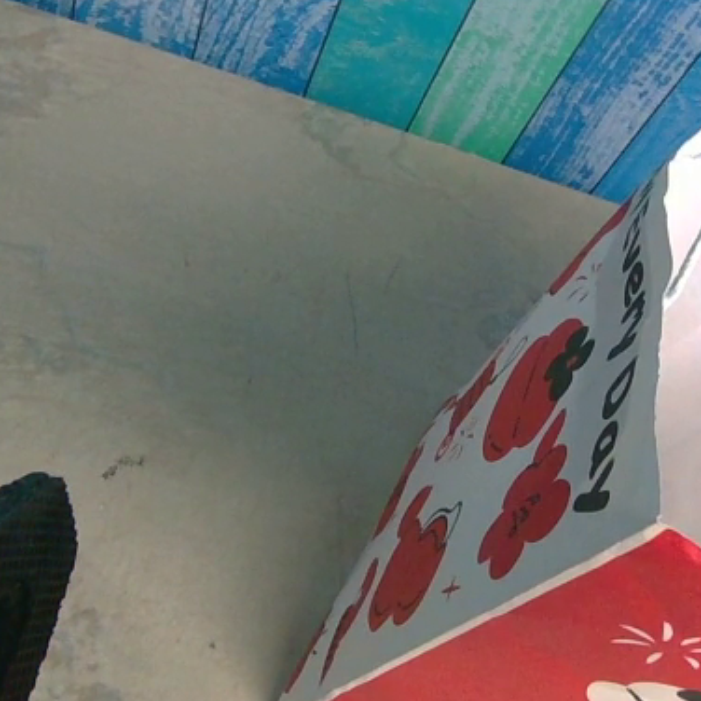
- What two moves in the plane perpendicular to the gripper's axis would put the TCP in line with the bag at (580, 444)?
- right 4.5 centimeters / down 5.2 centimeters
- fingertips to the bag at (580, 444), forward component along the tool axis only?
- 7.2 centimeters
